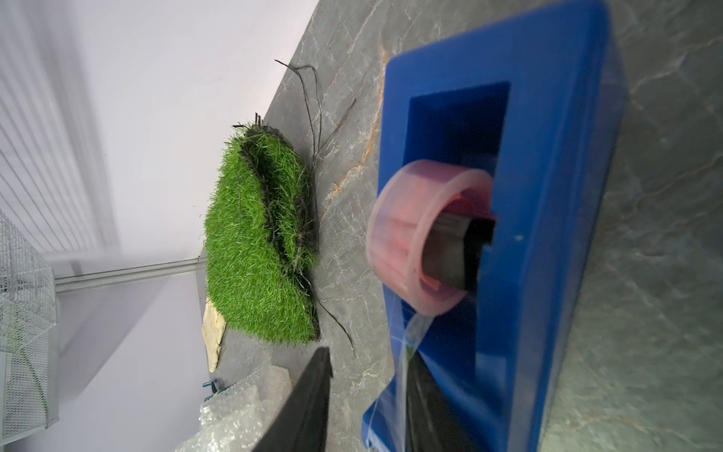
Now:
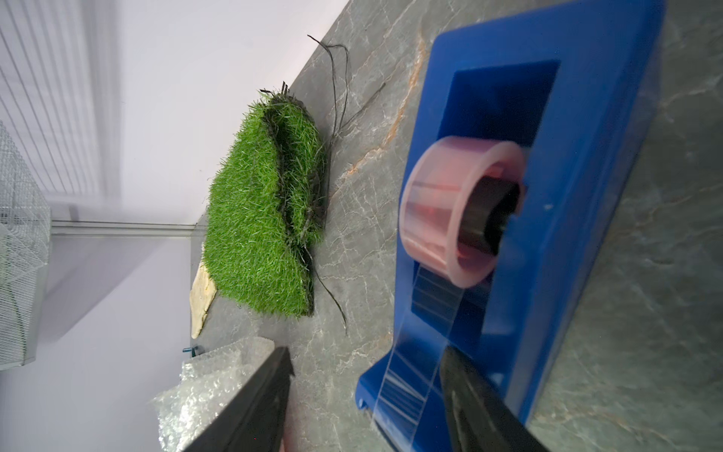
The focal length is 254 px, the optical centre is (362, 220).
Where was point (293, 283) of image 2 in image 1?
[296, 309]
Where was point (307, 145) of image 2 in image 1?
[289, 171]
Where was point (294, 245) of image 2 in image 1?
[290, 273]
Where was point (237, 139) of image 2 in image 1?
[221, 174]
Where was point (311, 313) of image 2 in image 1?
[318, 337]
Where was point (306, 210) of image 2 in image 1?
[297, 237]
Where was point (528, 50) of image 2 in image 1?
[476, 72]
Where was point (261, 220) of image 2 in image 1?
[254, 254]
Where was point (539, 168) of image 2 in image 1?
[504, 196]
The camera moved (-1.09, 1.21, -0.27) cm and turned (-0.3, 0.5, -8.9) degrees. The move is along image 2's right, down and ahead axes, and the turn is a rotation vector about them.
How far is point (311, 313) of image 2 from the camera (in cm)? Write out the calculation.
Same point in image 1: (318, 337)
Lens distortion: small, but non-square pixels can throw off triangulation
Estimated depth ≈ 25.9 cm
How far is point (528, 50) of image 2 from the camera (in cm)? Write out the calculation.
Same point in image 1: (476, 72)
Lens distortion: small, but non-square pixels can throw off triangulation
Estimated depth ≈ 7.0 cm
